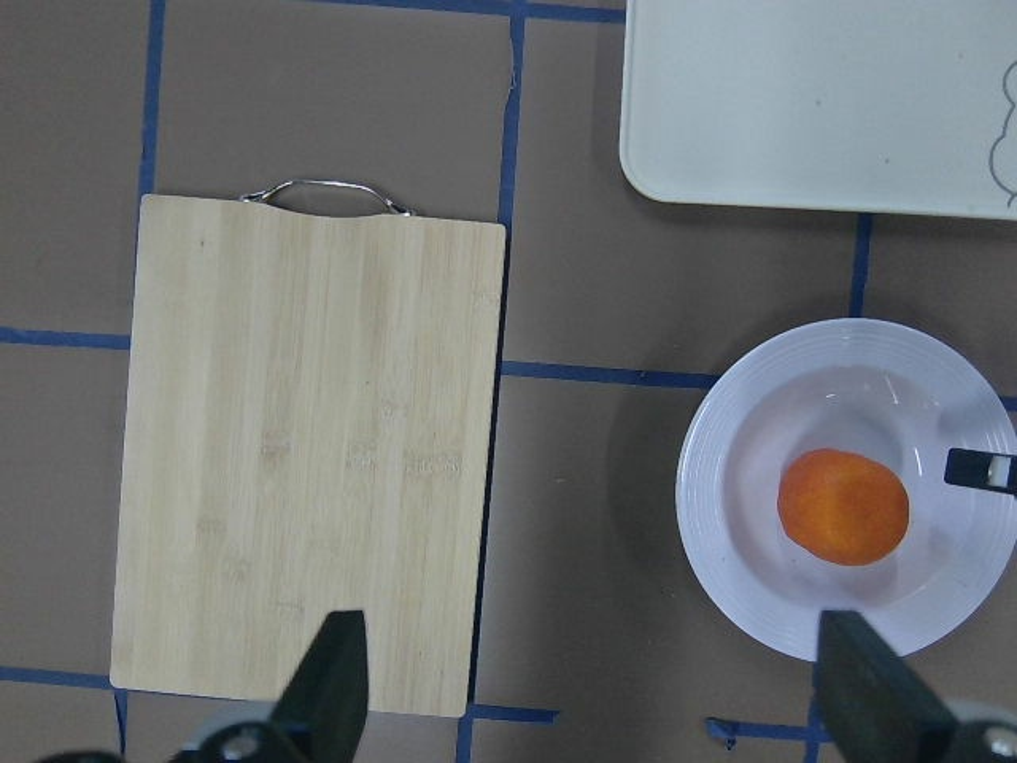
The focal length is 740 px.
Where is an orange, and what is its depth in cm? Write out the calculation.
Position in the image: (842, 504)
Edge pixels: (818, 555), (867, 458)
Size in pixels = √((867 − 818)² + (555 − 458)²) = 109 px
Actual size ≈ 6.5 cm
Distance from the camera = focal length × actual size / size in pixels = 740 × 6.5 / 109 = 44.1 cm
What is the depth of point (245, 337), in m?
0.490
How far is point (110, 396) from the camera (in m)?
0.500
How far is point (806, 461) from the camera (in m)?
0.464
